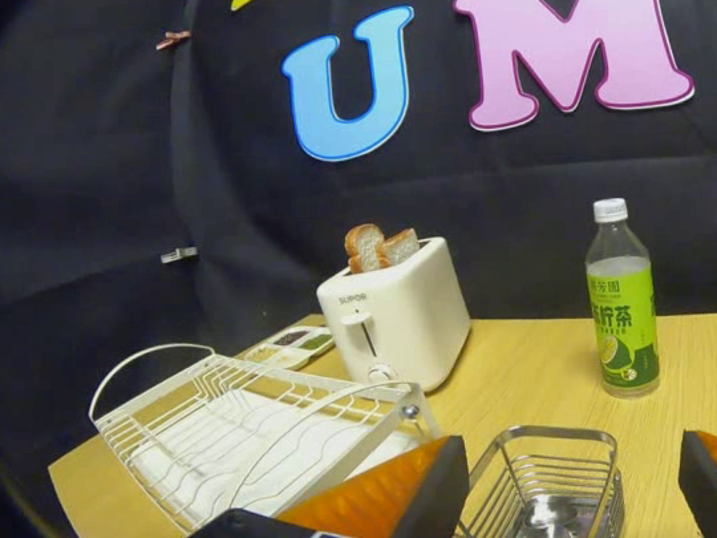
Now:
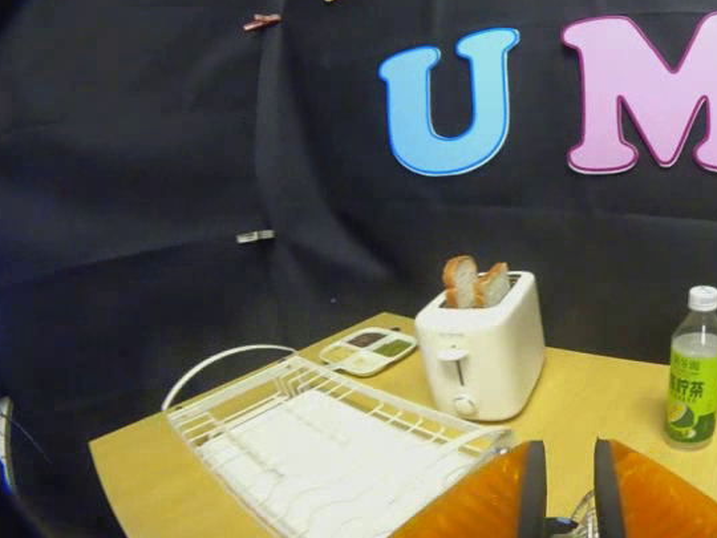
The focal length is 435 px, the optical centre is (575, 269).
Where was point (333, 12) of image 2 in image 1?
[240, 21]
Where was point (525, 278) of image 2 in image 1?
[435, 242]
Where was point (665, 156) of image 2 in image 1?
[567, 101]
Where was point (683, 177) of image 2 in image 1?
[587, 120]
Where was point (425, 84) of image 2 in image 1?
[326, 72]
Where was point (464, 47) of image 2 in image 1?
[361, 30]
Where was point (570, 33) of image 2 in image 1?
[461, 1]
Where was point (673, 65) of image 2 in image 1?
[565, 15]
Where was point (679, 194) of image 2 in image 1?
[586, 139]
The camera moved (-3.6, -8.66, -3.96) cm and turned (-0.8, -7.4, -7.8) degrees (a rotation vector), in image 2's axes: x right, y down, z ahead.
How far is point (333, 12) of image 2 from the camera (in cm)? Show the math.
In image 1: (240, 21)
Lens distortion: too large to triangulate
Estimated depth ~ 75.4 cm
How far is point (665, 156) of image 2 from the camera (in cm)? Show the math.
In image 1: (567, 101)
Lens distortion: too large to triangulate
Estimated depth ~ 62.8 cm
